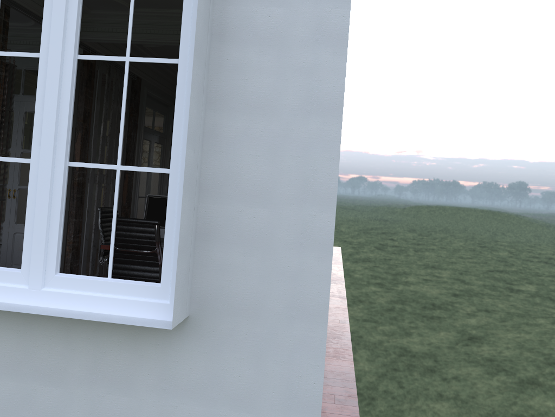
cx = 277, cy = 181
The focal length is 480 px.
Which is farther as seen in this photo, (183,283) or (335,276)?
(335,276)

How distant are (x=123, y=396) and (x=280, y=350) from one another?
86 cm

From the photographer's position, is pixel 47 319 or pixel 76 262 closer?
pixel 47 319

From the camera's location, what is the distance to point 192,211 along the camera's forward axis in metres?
2.37

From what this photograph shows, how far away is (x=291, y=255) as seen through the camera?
2.39m

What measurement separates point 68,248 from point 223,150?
3.60m

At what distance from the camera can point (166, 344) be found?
8.03 feet

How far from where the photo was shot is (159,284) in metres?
2.35

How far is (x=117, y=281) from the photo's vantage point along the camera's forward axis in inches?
93.3

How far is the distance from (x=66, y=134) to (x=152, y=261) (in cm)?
202

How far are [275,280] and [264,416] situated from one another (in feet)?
2.20

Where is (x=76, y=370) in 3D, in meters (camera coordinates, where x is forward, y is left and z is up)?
(2.50, 1.05, -0.98)

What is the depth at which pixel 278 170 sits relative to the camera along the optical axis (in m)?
2.41

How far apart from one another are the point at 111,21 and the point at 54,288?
11.0 feet

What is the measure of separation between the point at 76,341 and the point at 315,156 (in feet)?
5.15

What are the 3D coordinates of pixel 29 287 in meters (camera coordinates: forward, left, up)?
(2.40, 1.24, -0.53)

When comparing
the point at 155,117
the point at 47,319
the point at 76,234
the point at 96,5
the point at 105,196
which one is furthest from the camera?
the point at 155,117

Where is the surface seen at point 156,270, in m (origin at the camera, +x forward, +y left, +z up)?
(4.21, 1.06, -0.78)

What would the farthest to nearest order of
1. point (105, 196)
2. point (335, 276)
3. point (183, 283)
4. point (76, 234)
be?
point (335, 276) → point (105, 196) → point (76, 234) → point (183, 283)

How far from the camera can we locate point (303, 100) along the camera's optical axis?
2401mm

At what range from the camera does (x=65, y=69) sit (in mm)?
2431

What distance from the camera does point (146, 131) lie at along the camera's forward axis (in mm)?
7145
